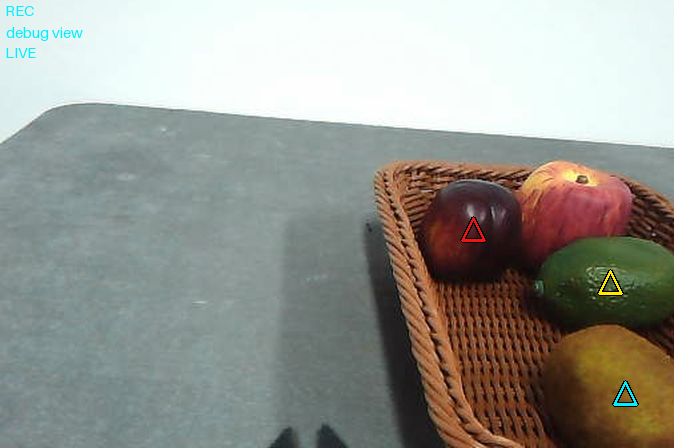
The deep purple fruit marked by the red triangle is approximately 61 mm in width.
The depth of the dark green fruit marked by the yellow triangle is 328 mm.
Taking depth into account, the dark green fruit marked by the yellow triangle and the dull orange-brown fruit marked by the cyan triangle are 101 mm apart.
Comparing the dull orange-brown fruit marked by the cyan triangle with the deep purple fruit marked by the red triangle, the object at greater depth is the deep purple fruit.
